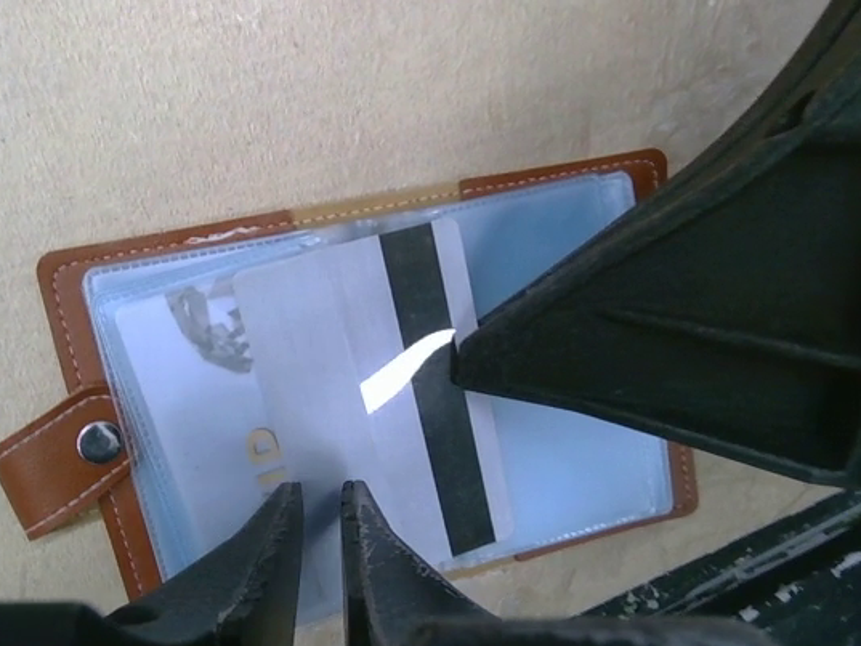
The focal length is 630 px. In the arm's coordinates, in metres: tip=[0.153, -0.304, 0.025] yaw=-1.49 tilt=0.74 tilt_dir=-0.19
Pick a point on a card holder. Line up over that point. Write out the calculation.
Card holder: pixel (44, 500)
Where the gripper would land: (317, 489)
Error right in the image ≈ -0.060 m
Error up in the image ≈ 0.004 m
Image right, in the arm's axes = (cos(yaw), sin(yaw)) = (cos(-1.49), sin(-1.49)) = (0.081, -0.997)
Image up, in the arm's axes = (-sin(yaw), cos(yaw)) = (0.997, 0.081)
Move = error right × image right + error up × image up = -0.060 × (0.081, -0.997) + 0.004 × (0.997, 0.081) = (-0.001, 0.060) m
New position = tip + move = (0.153, -0.304) + (-0.001, 0.060) = (0.152, -0.244) m
Length of the move = √((-0.001)² + 0.060²) = 0.060 m
Lined up already (within 0.02 m)? 0.060 ≥ 0.02, so no
